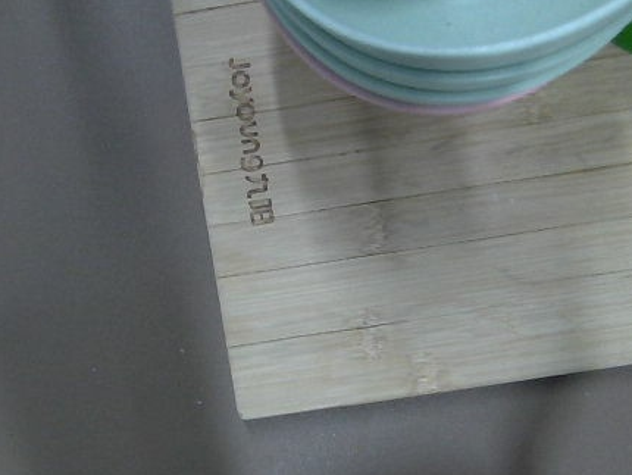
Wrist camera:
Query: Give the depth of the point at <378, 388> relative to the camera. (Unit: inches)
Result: It's about 11.7 inches away.
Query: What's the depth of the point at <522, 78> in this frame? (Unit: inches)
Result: About 7.9 inches.
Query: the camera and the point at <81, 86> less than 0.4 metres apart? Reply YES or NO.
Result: YES
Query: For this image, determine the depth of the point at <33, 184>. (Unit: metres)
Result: Close to 0.306 metres.
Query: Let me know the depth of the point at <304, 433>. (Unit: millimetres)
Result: Depth: 312 millimetres.
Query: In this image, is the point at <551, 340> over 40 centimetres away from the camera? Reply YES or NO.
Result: NO
